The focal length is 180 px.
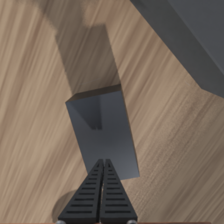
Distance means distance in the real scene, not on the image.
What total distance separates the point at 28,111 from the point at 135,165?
120 millimetres

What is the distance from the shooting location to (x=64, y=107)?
18.9cm

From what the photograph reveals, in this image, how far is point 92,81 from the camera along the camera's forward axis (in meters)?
0.180

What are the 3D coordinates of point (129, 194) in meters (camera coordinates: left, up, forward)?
(-0.021, -0.098, 0.217)

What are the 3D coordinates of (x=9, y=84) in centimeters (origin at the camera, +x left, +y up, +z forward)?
(10.0, 2.7, 18.5)

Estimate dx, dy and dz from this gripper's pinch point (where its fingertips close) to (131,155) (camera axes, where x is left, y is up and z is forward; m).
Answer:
(-0.023, 0.002, 0.018)

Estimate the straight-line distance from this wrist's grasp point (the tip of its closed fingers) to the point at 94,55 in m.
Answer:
0.099

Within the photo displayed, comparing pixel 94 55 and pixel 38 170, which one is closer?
pixel 94 55

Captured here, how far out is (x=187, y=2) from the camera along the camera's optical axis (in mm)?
92

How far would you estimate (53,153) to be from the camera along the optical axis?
20.5 cm

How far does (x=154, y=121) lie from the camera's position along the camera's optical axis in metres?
0.189

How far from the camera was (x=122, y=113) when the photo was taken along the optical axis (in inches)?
5.90

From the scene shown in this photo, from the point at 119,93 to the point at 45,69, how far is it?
0.268 ft

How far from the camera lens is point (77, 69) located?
0.177 m

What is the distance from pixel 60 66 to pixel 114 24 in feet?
0.208

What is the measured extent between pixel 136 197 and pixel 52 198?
0.101 meters

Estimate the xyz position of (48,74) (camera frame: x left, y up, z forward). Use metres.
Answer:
(0.061, 0.036, 0.180)

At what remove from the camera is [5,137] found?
0.203m

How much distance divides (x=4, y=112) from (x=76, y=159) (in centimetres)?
8.8

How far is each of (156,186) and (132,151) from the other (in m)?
0.082

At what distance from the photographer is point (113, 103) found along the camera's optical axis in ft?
0.485

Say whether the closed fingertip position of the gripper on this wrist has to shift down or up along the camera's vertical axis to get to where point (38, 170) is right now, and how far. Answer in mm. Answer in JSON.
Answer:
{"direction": "down", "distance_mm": 26}
